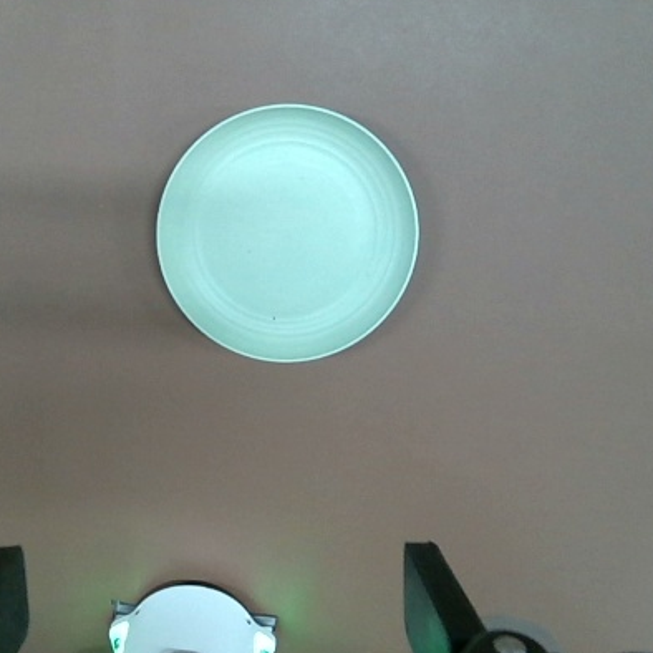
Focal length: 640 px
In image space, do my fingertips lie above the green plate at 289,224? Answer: No.
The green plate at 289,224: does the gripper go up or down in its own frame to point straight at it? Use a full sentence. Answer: To aim directly at the green plate at 289,224, the end effector must shift, in its own frame, up.
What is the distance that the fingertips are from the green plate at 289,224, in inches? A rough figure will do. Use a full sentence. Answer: The Euclidean distance from the gripper fingertips to the green plate at 289,224 is 17 inches.
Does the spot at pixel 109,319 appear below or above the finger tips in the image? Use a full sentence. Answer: The spot at pixel 109,319 appears above the finger tips in the image.
